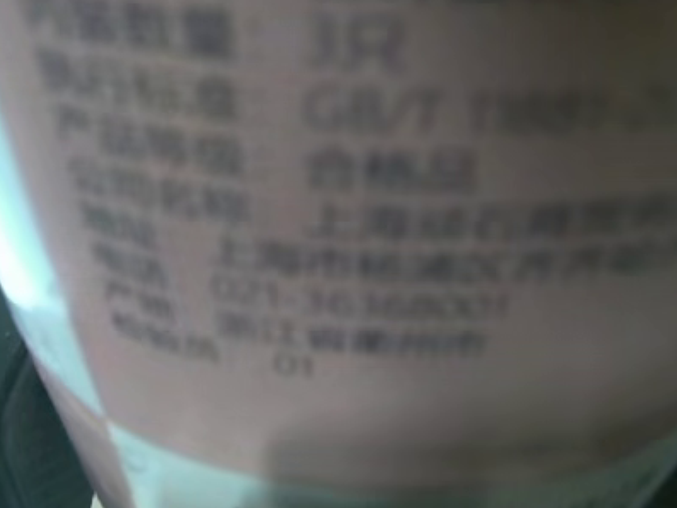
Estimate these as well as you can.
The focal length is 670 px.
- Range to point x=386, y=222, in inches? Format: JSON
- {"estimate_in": 1.6}
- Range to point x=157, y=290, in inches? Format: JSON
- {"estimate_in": 1.9}
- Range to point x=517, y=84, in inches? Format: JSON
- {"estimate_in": 1.4}
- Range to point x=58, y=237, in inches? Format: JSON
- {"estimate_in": 1.9}
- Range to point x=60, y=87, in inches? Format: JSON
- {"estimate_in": 1.6}
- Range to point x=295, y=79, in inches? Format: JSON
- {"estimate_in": 1.4}
